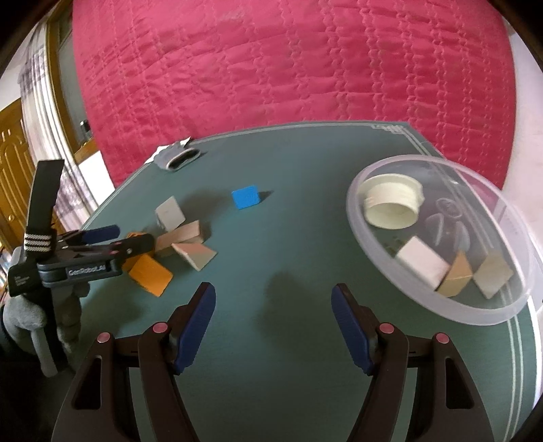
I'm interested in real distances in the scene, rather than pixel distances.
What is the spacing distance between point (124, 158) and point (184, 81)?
1.446 ft

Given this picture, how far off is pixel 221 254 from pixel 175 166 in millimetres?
312

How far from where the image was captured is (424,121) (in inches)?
15.86

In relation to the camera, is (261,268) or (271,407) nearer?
(271,407)

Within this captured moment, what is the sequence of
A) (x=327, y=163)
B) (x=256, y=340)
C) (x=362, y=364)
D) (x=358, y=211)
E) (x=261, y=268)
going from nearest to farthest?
(x=362, y=364), (x=256, y=340), (x=358, y=211), (x=261, y=268), (x=327, y=163)

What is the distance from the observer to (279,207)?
0.803 feet

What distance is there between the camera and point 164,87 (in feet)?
1.583

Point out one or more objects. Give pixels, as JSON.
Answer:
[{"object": "clear bowl", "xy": [441, 306]}]

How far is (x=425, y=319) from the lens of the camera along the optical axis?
0.114m

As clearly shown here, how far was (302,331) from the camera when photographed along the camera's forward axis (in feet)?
0.442

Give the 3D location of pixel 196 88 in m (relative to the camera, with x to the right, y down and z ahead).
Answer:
(-0.223, -0.416, 0.482)

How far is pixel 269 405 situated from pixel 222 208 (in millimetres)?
227

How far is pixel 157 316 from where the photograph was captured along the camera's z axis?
0.163 meters

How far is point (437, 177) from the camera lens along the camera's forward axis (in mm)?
208

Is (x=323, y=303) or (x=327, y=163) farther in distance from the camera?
(x=327, y=163)

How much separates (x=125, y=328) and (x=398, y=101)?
69.1 cm

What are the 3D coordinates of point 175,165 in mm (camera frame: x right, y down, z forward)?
(-216, -144, 416)

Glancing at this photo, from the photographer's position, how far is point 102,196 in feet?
4.513
